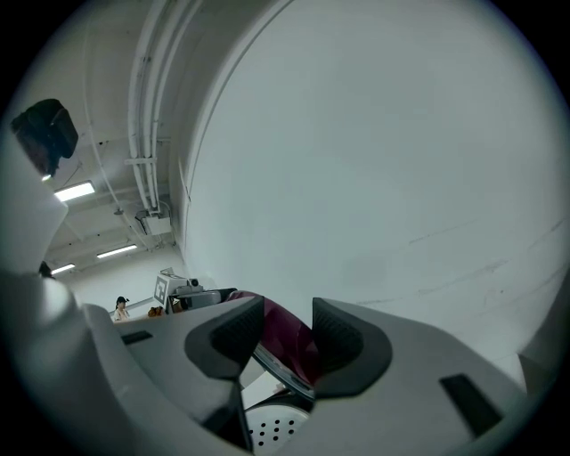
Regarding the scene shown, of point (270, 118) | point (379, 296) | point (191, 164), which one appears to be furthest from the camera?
point (191, 164)

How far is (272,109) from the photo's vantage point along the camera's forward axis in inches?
12.65

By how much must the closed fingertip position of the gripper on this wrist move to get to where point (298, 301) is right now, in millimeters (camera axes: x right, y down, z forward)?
(43, 180, 306)

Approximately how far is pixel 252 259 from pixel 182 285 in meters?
0.314

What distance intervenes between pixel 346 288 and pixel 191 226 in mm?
1675

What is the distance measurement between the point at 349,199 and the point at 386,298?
227mm

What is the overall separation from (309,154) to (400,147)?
0.189m

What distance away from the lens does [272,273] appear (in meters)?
0.478

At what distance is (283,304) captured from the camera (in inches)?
18.53

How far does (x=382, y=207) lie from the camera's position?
0.701 feet

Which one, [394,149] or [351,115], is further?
[351,115]

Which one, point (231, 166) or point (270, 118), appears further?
point (231, 166)

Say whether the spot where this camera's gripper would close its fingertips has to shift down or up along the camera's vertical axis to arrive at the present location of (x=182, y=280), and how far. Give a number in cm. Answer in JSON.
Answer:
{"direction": "down", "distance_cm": 6.5}

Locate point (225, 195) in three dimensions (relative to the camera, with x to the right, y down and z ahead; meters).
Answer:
(-0.300, -0.171, 0.605)

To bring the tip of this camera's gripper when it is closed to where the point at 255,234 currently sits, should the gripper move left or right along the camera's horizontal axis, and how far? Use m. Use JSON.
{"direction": "left", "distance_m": 0.116}

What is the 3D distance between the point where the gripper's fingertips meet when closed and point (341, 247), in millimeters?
219

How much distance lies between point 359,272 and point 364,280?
22 millimetres

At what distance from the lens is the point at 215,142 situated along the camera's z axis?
0.603m

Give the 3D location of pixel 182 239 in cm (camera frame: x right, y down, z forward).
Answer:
(-227.3, 17.9, 245.3)

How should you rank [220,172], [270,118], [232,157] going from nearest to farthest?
1. [270,118]
2. [232,157]
3. [220,172]

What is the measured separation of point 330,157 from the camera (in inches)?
10.11

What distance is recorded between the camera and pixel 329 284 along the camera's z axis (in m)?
0.322

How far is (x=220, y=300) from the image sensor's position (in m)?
0.216

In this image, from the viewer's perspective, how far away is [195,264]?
1.850 metres

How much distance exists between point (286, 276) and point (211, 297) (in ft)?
0.842

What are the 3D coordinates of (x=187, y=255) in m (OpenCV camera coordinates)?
(-2.064, 0.502, 2.369)

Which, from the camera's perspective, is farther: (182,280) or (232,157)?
(232,157)
